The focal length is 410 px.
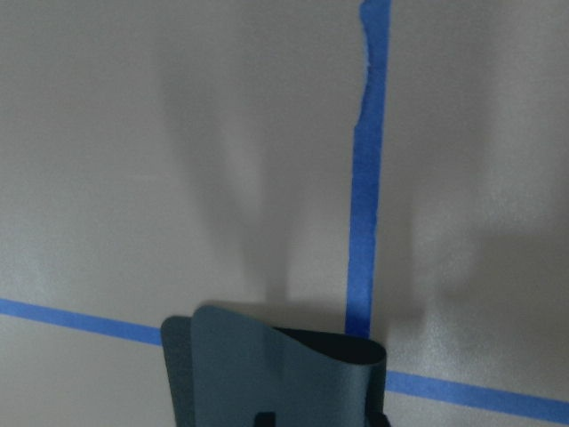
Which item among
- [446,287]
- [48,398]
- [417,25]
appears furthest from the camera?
[48,398]

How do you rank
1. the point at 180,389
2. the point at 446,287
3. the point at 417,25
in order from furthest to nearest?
1. the point at 180,389
2. the point at 446,287
3. the point at 417,25

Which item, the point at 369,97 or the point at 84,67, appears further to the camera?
the point at 84,67

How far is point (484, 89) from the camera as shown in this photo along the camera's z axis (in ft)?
0.439

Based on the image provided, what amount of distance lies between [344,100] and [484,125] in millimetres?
48

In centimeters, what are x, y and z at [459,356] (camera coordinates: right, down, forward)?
(6.9, 5.7, 16.3)

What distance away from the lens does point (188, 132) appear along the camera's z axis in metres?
0.170

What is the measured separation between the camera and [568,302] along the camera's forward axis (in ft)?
0.475

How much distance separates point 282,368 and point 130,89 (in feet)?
0.442

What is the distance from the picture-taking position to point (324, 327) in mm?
177

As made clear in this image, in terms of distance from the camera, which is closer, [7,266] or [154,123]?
[154,123]

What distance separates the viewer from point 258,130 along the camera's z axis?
0.526ft

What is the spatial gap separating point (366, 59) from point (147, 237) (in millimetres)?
124

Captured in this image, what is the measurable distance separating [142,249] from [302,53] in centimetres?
11.5

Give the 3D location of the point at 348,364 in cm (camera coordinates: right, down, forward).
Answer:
(2.4, 5.8, 15.6)

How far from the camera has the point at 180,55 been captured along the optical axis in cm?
16.1

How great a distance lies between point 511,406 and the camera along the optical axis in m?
0.161

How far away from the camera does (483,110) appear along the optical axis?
136 mm

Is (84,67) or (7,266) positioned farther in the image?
(7,266)

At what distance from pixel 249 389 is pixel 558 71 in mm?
172

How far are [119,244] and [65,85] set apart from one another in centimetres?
7.5

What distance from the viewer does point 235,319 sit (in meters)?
0.184

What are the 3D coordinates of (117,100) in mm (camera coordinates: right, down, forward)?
(-71, -48, 175)
